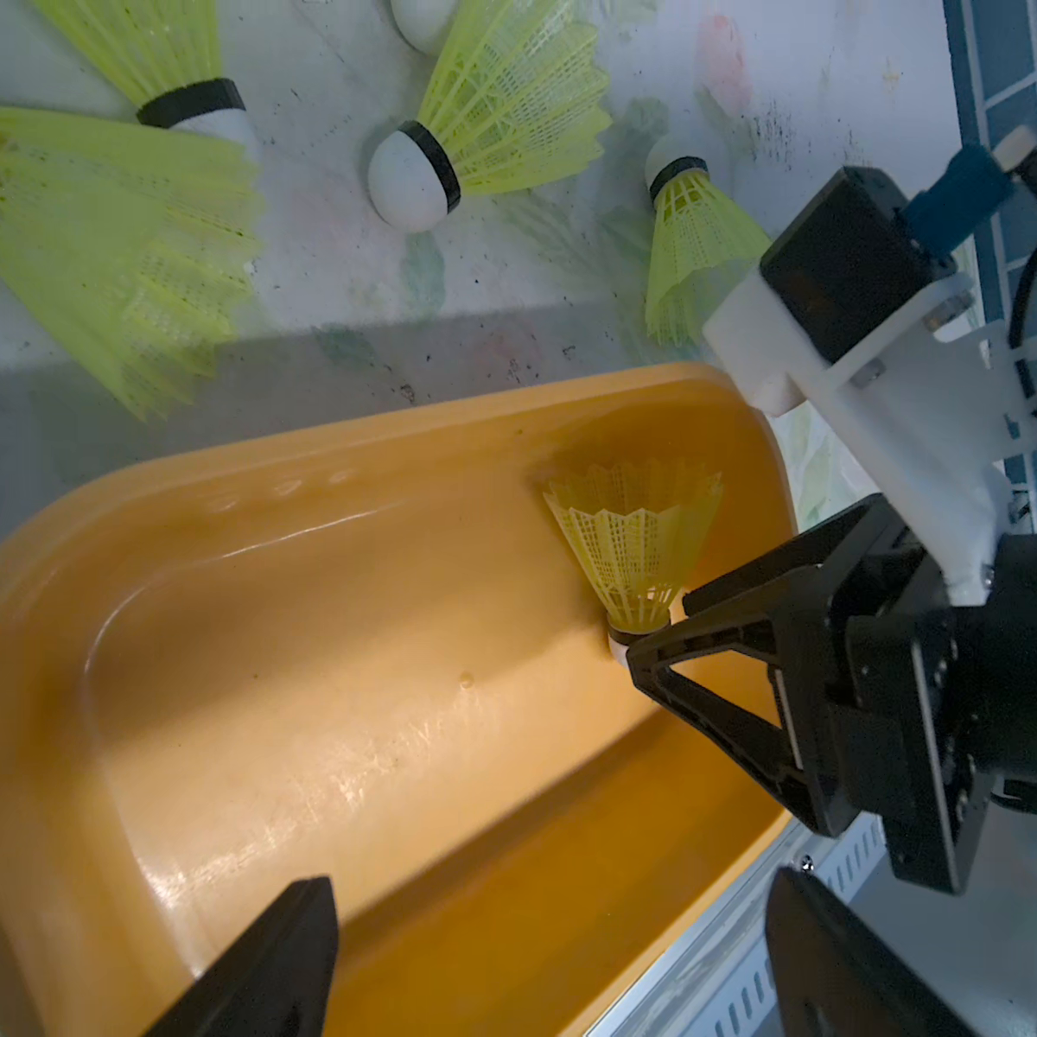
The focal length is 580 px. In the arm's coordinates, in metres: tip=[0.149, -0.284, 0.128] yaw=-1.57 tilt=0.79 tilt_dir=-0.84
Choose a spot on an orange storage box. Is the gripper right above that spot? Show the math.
Orange storage box: pixel (271, 667)
Where the gripper would land: (339, 727)
Gap right in the image ≈ -0.020 m
Gap up in the image ≈ 0.019 m
Image right, in the arm's axes = (cos(yaw), sin(yaw)) = (cos(-1.57), sin(-1.57)) = (0.001, -1.000)
Image up, in the arm's axes = (-sin(yaw), cos(yaw)) = (1.000, 0.001)
Move = gap right · image right + gap up · image up = -0.020 · (0.001, -1.000) + 0.019 · (1.000, 0.001) = (0.019, 0.020) m
Goal = tip + move = (0.149, -0.284) + (0.019, 0.020) = (0.168, -0.264) m
Length of the move = √(0.019² + 0.020²) = 0.028 m
Lined up (within 0.02 m)? 0.028 ≥ 0.02, so no
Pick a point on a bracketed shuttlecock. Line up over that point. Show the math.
Bracketed shuttlecock: pixel (709, 239)
Where the gripper would land: (339, 727)
Gap right in the image ≈ 0.135 m
Gap up in the image ≈ 0.172 m
Image right, in the arm's axes = (cos(yaw), sin(yaw)) = (cos(-1.57), sin(-1.57)) = (0.001, -1.000)
Image up, in the arm's axes = (-sin(yaw), cos(yaw)) = (1.000, 0.001)
Move = gap right · image right + gap up · image up = 0.135 · (0.001, -1.000) + 0.172 · (1.000, 0.001) = (0.172, -0.135) m
Goal = tip + move = (0.149, -0.284) + (0.172, -0.135) = (0.321, -0.419) m
Length of the move = √(0.172² + (-0.135)²) = 0.219 m
Lined up before the move (within 0.02 m)? 0.219 ≥ 0.02, so no
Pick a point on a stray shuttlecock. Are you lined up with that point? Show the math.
Stray shuttlecock: pixel (145, 41)
Where the gripper would land: (339, 727)
Gap right in the image ≈ -0.053 m
Gap up in the image ≈ 0.166 m
Image right, in the arm's axes = (cos(yaw), sin(yaw)) = (cos(-1.57), sin(-1.57)) = (0.001, -1.000)
Image up, in the arm's axes = (-sin(yaw), cos(yaw)) = (1.000, 0.001)
Move = gap right · image right + gap up · image up = -0.053 · (0.001, -1.000) + 0.166 · (1.000, 0.001) = (0.166, 0.053) m
Goal = tip + move = (0.149, -0.284) + (0.166, 0.053) = (0.315, -0.231) m
Length of the move = √(0.166² + 0.053²) = 0.174 m
Lined up (within 0.02 m)? 0.174 ≥ 0.02, so no
